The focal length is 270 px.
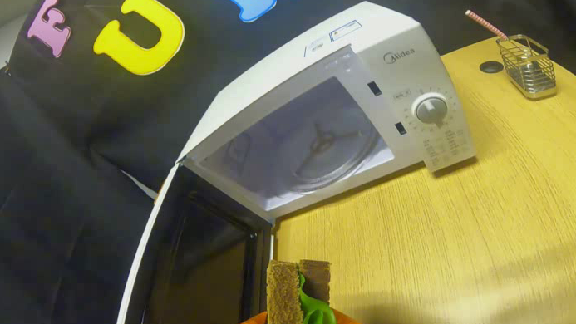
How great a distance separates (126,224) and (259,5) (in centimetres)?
101.1

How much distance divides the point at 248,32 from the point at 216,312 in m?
0.737

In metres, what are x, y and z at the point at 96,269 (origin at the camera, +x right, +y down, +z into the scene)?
(-0.724, 0.412, 0.747)

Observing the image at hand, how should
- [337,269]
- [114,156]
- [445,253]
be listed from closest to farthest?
[445,253]
[337,269]
[114,156]

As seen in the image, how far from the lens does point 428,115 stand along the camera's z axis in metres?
0.286

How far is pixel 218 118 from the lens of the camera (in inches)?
16.26

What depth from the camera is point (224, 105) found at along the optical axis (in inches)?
18.19

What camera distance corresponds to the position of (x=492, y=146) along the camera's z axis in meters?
0.335

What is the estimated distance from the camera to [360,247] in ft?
1.242

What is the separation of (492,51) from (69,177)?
1.447 metres

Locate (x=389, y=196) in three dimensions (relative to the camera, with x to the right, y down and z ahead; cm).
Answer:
(16.0, 5.9, 40.7)

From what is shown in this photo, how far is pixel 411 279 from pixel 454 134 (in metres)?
0.223

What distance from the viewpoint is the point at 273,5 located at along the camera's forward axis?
1.974 feet

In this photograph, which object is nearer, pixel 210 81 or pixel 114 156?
pixel 210 81

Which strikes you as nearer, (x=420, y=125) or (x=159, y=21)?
(x=420, y=125)

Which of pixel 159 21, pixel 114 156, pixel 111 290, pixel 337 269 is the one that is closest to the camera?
pixel 337 269

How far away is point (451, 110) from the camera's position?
0.913 ft

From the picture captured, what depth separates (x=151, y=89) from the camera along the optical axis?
0.798 meters

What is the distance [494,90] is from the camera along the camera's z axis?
1.307ft

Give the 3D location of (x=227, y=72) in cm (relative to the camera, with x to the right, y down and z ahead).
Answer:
(-17.8, -31.0, 76.0)

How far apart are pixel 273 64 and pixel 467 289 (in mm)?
473

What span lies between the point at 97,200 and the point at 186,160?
79.5 cm

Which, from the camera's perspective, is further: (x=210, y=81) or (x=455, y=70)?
(x=210, y=81)
